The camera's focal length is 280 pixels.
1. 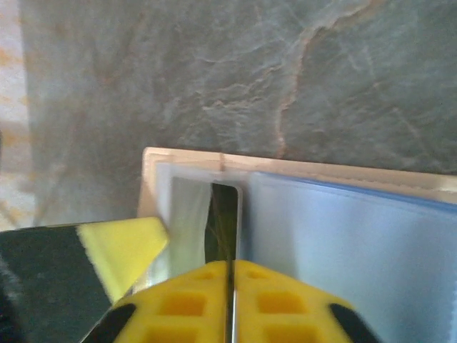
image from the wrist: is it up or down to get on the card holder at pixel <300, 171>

Up

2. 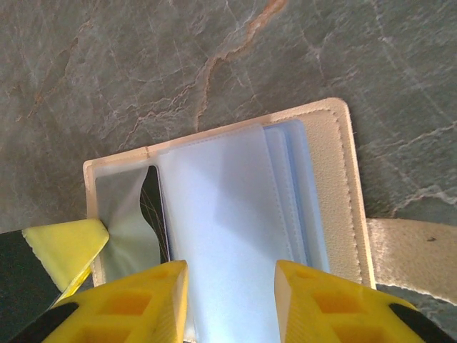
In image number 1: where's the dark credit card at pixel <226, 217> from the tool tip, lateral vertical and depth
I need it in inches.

Left 0 inches, up 0 inches and forward 1 inch

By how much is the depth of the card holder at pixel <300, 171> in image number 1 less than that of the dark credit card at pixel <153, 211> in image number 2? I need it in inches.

2 inches

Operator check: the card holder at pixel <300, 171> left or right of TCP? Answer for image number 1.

Right

